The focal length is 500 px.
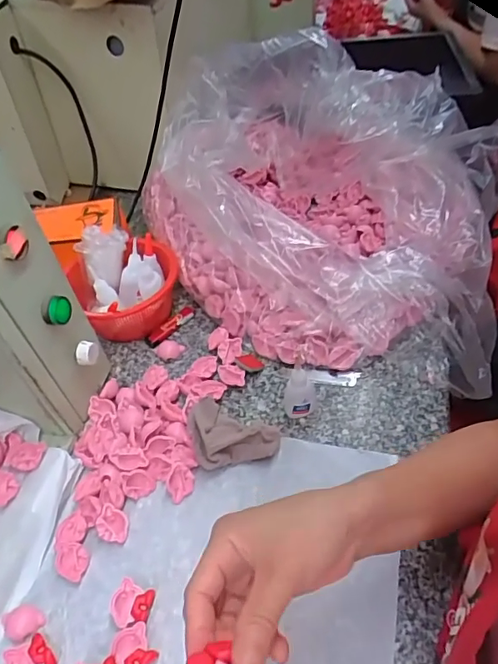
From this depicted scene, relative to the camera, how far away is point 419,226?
2.128ft

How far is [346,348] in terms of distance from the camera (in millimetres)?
581

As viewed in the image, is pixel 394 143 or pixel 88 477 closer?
pixel 88 477

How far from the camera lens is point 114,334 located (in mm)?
637

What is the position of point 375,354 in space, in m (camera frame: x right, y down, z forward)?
(0.151, 0.028, 0.588)

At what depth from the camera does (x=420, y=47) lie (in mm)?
1066

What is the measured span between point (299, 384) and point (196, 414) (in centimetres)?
11.0

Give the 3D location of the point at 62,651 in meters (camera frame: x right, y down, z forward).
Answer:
(-0.158, 0.271, 0.409)

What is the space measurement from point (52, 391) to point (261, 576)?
12.70 inches

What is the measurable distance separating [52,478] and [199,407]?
16.5 cm

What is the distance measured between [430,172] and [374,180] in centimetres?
9.5

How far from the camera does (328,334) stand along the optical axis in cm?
59.2

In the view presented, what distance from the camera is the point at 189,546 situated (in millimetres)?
455

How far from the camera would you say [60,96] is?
79.2cm

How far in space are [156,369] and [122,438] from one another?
10.4cm

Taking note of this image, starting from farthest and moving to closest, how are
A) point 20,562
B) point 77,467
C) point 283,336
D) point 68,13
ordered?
point 68,13, point 283,336, point 77,467, point 20,562

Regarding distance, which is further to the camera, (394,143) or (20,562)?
(394,143)

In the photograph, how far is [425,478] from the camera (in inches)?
13.41

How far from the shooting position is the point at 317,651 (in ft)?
1.264

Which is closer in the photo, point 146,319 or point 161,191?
point 146,319

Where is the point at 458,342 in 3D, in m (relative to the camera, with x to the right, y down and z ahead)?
(0.244, 0.013, 0.576)

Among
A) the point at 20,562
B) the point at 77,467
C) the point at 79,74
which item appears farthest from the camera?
the point at 79,74

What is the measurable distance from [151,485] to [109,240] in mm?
311
